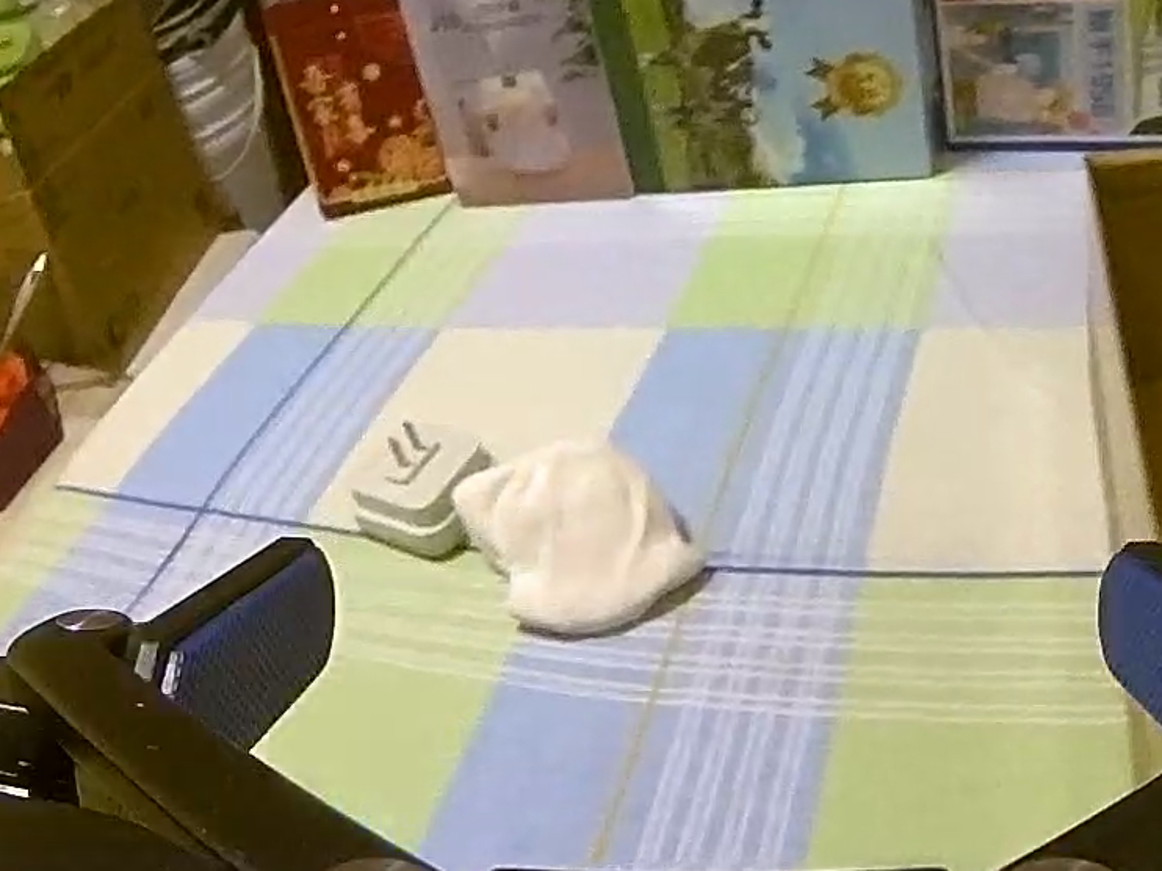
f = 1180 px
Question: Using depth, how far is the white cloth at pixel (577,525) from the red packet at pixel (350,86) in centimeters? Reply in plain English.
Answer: From the white cloth at pixel (577,525) to the red packet at pixel (350,86) it is 43.6 cm.

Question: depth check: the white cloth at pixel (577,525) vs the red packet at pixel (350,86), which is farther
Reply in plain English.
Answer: Depth comparison of the white cloth at pixel (577,525) and the red packet at pixel (350,86): the farther is the red packet.

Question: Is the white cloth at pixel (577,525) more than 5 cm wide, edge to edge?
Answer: yes

